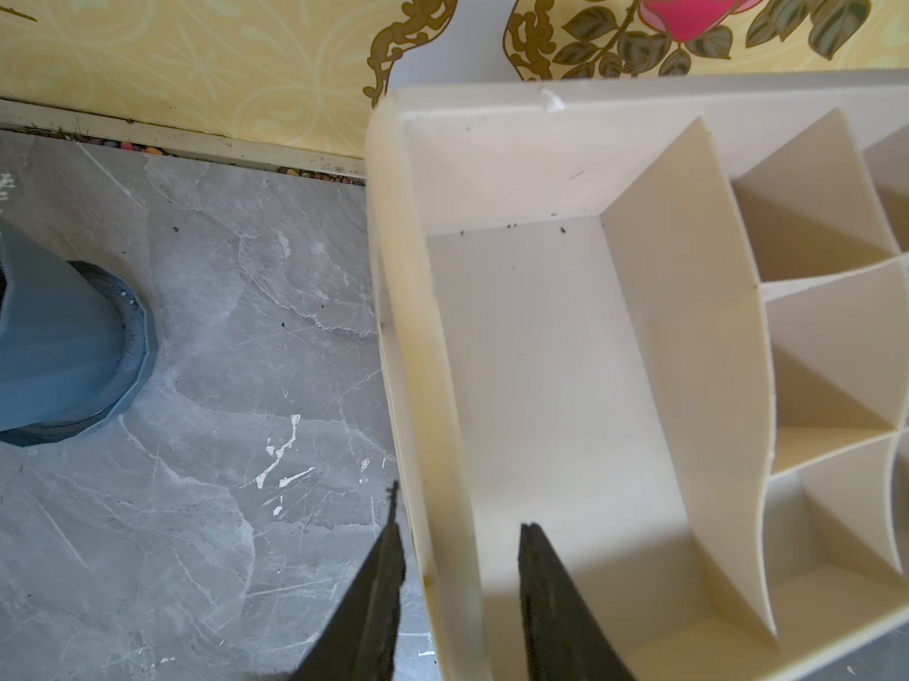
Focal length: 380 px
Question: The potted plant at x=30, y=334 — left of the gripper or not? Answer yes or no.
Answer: Yes

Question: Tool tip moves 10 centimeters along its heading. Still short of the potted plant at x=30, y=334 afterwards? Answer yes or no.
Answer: Yes

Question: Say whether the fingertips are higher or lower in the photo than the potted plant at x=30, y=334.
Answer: Lower

